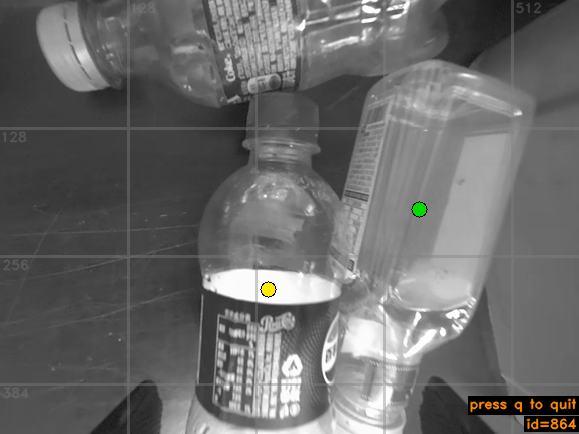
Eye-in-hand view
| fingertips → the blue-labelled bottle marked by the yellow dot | 2.9 centimeters. |
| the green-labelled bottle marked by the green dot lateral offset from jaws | 5.0 centimeters to the right. |
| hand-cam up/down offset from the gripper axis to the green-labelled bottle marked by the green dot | 2.7 centimeters up. |
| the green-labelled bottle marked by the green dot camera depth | 12.4 centimeters. |
